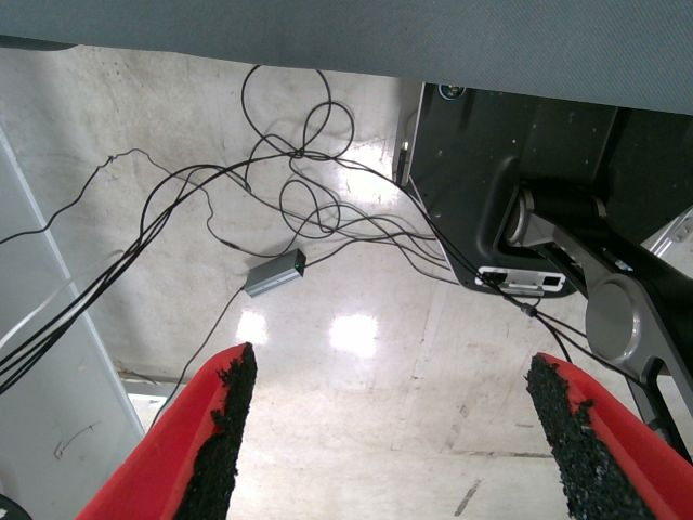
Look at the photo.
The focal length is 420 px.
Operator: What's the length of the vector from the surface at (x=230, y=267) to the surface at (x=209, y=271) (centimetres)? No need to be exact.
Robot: About 8 cm.
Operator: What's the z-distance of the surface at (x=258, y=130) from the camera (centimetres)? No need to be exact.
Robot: About 113 cm.
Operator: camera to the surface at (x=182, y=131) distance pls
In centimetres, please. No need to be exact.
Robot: About 114 cm.
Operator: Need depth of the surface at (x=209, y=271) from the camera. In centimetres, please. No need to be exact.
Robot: About 147 cm.
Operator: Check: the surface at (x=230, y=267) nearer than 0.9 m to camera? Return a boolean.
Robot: False
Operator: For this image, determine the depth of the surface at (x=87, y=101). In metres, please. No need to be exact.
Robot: About 1.09 m.
